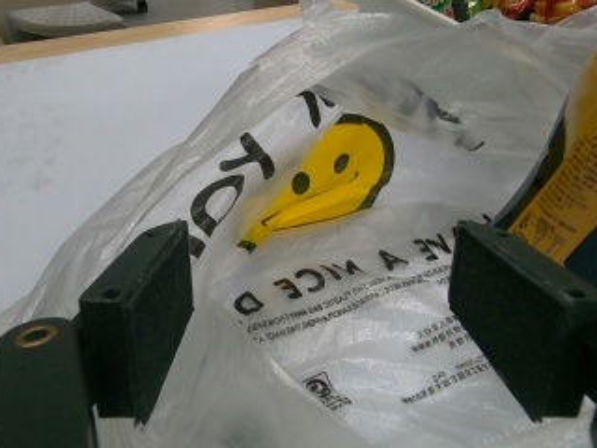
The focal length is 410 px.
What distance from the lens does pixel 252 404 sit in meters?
0.168

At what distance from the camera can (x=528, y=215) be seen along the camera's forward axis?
18.0cm

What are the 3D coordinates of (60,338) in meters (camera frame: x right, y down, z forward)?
(-0.038, 0.018, 0.063)

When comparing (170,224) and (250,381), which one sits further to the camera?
(250,381)

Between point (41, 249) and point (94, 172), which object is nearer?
point (41, 249)

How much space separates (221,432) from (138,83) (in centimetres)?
29.5

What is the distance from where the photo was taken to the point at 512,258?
0.084m

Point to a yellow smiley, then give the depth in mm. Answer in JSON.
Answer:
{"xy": [323, 183], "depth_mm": 236}

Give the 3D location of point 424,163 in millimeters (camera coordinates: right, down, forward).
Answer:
(91, -44, 297)

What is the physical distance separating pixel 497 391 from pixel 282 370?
0.317ft

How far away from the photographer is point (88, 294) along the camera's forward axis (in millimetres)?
68

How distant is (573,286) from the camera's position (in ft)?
0.244

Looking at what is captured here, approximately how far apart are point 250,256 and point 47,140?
0.180 metres

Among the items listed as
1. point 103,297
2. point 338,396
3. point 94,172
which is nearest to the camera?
point 103,297

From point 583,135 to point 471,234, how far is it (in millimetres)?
90

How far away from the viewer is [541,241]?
17.7cm

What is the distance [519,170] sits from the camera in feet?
0.971

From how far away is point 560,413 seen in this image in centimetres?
7.6
